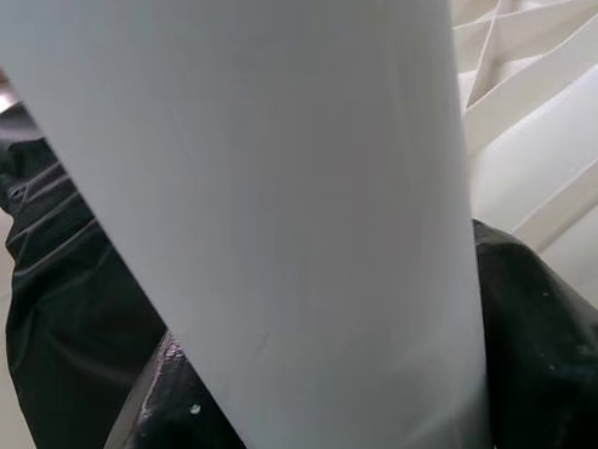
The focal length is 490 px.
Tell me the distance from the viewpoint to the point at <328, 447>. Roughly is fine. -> I'd estimate 2 in.
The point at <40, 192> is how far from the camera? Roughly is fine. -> Looks like 17 in.
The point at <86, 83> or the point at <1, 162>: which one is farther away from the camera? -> The point at <1, 162> lies farther out.
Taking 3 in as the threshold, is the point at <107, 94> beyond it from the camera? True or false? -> false
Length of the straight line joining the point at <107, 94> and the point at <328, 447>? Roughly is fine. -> I'd say 2 in.
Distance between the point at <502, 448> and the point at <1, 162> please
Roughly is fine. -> Looks like 21 in.
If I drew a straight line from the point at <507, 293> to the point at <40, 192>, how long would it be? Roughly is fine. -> Just about 17 in.
